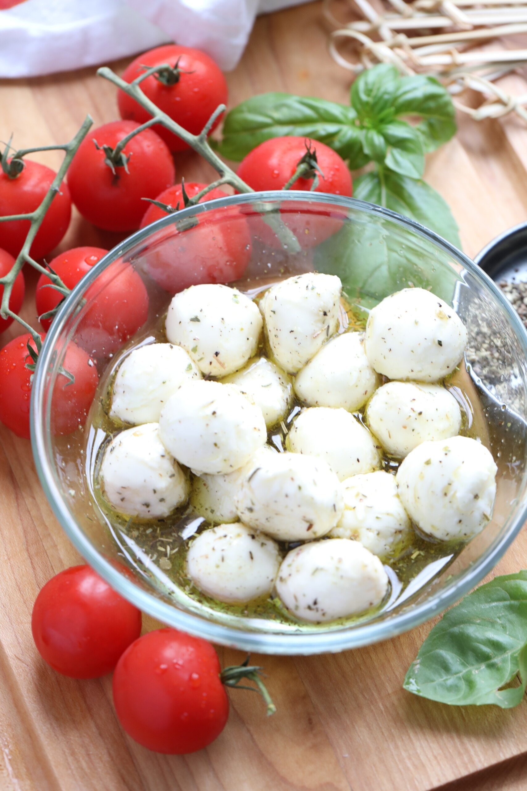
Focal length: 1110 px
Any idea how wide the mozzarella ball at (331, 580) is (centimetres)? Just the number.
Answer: 2.8
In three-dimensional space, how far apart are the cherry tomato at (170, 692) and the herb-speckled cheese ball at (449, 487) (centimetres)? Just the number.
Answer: 8.9
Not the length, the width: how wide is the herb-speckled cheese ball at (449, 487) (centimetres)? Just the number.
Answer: 2.6
